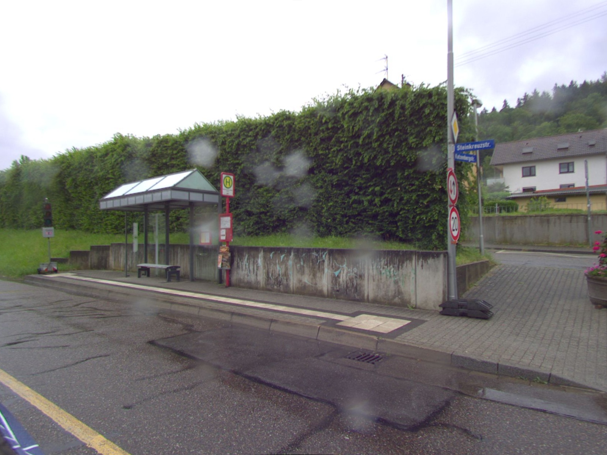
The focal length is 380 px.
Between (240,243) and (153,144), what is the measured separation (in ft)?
23.3

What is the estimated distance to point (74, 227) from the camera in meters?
21.2

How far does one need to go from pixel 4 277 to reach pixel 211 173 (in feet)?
33.1

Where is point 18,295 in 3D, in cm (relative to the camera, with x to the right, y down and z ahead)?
(-796, 184, 1051)

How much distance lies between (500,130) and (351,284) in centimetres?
392

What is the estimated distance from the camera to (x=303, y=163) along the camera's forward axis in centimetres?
1127

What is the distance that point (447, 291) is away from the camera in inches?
262

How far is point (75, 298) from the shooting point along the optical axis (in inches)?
387

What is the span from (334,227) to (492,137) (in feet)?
17.1

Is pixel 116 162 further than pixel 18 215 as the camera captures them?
No

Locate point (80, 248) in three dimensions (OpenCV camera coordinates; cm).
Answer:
(-1006, 94, 1697)

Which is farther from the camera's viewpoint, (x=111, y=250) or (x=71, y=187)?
(x=71, y=187)

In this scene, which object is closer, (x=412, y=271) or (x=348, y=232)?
(x=412, y=271)

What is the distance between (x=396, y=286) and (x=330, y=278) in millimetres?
1517

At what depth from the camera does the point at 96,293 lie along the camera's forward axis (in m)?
10.5

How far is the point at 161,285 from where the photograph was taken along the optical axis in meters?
10.9

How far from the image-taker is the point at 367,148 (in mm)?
9605

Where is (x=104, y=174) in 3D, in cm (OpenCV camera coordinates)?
(-936, -243, 1766)

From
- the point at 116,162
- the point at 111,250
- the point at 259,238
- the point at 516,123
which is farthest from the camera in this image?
the point at 116,162

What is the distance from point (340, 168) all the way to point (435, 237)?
10.5ft

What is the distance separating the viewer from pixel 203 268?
1177cm

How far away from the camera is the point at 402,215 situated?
948 centimetres

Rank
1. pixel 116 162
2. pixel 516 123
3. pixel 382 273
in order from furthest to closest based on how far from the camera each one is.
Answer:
pixel 116 162, pixel 382 273, pixel 516 123
